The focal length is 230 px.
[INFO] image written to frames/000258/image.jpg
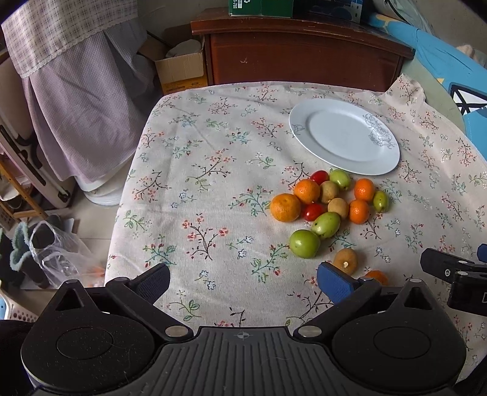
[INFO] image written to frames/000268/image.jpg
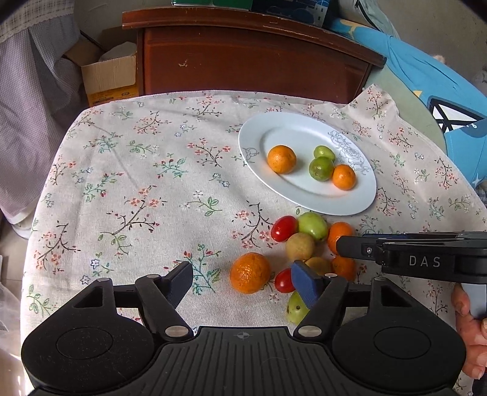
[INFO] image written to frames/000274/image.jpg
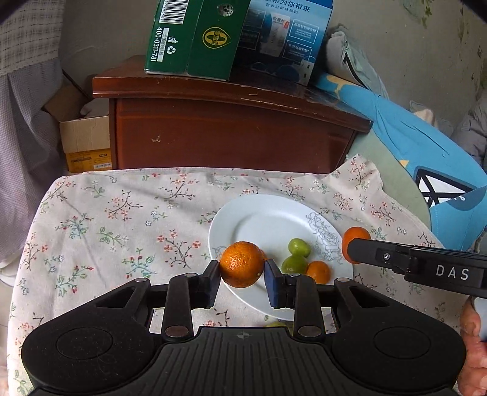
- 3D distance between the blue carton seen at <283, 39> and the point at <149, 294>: 573 mm
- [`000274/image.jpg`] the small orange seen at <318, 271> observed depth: 253 mm
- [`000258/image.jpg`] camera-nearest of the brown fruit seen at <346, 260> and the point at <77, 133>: the brown fruit seen at <346, 260>
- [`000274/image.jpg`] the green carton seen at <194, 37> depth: 214 mm
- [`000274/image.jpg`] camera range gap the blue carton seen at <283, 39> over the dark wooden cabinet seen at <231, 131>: 88 mm
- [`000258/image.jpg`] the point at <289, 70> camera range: 406 mm
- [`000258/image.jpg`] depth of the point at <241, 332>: 60 mm
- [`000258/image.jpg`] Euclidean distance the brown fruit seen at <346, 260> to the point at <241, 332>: 178 mm
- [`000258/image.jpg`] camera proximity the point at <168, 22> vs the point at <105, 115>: the point at <105, 115>
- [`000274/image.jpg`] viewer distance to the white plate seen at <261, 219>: 330 mm
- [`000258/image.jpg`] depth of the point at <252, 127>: 359 mm
